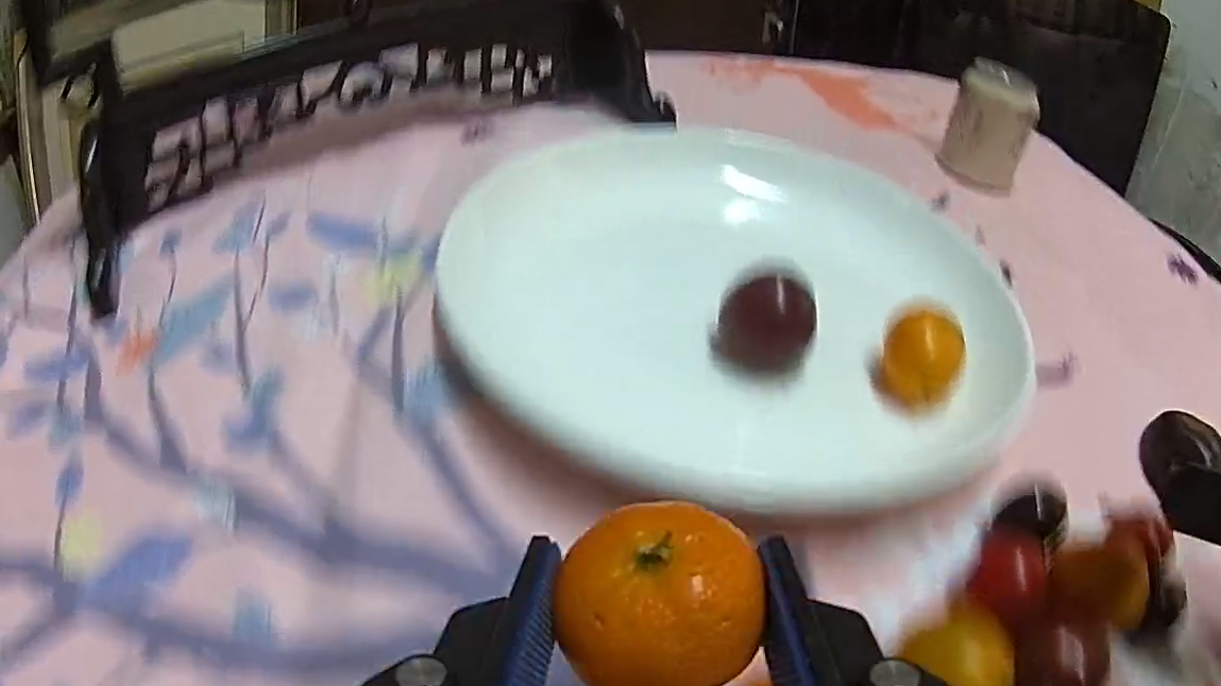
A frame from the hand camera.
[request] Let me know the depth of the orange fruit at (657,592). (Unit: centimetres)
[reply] 10
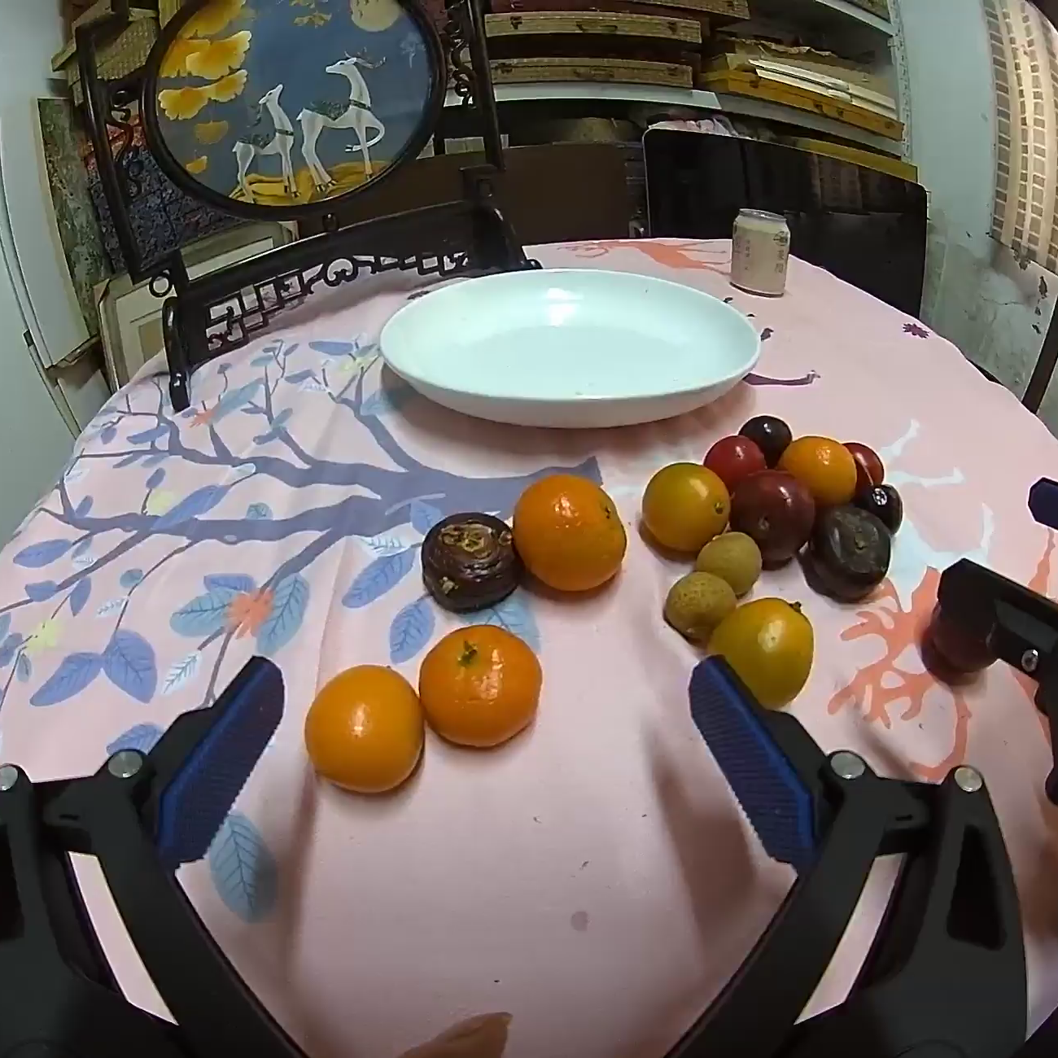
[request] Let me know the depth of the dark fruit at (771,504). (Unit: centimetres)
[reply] 17
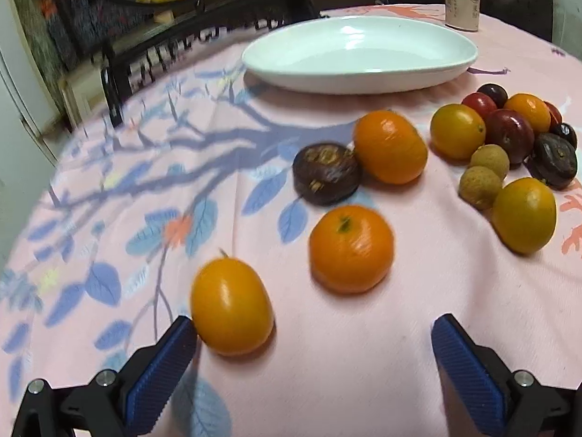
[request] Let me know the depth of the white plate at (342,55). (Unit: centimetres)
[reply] 29
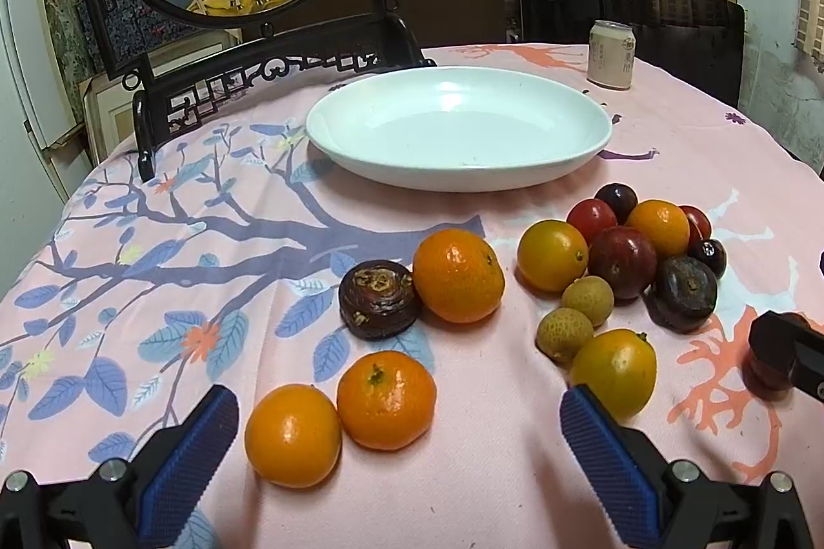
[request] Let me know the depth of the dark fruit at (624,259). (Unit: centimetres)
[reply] 17
